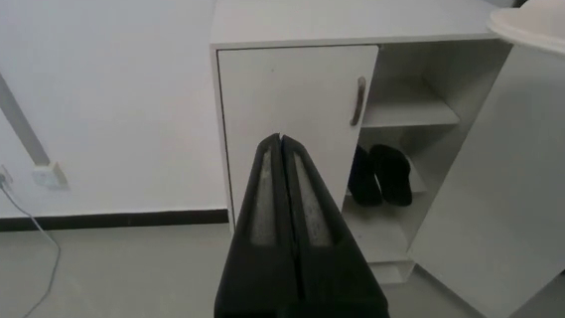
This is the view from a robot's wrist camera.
Quick check: width of the black slipper at (388, 159)?
a: 32.2 centimeters b: 10.1 centimeters c: 14.9 centimeters d: 21.9 centimeters
b
How much distance separates the camera from the door handle at (361, 79)?
a: 41.2 centimeters b: 59.3 centimeters
b
depth from camera for the black slipper at (388, 159)
a: 97.5 centimeters b: 207.7 centimeters c: 45.7 centimeters d: 21.5 centimeters
a
